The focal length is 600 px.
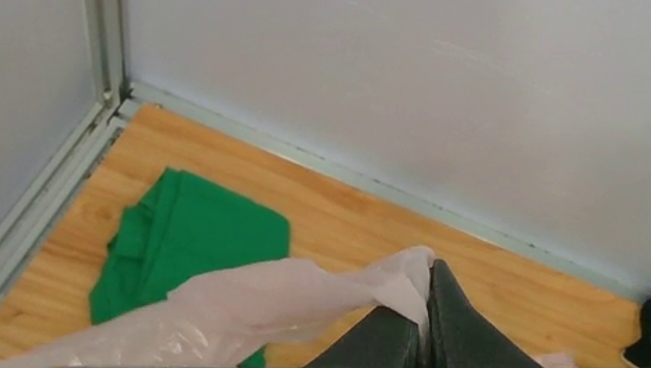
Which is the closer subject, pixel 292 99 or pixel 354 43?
pixel 354 43

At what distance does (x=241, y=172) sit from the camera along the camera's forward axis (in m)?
0.732

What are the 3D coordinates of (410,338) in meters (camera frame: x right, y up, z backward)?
(0.013, -0.024, -0.093)

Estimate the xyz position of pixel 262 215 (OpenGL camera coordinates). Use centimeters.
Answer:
(-6.4, -3.4, -66.3)

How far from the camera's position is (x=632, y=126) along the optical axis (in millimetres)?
576

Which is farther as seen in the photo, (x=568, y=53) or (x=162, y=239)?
(x=162, y=239)

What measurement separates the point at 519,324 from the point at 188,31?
1.656ft

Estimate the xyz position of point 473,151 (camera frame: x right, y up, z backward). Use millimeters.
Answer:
(171, 38, -679)

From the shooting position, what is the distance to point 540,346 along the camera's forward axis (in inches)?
27.21

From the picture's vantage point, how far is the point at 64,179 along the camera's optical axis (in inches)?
27.47

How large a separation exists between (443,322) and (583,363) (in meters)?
0.690

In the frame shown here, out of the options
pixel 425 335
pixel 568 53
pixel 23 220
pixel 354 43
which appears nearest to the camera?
pixel 425 335

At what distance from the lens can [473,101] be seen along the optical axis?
62.1cm

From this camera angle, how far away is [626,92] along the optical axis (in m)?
0.547

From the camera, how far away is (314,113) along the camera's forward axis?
0.718 m

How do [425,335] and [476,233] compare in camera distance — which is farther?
[476,233]

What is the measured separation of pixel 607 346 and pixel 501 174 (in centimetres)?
26.2

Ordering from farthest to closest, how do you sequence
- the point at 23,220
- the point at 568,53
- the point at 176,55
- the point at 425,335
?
the point at 176,55 → the point at 23,220 → the point at 568,53 → the point at 425,335

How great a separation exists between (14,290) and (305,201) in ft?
0.983

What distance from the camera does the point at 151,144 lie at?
725 millimetres

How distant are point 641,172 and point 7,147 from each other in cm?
64.9

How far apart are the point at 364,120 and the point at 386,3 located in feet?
0.540

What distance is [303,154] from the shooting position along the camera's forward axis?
764mm
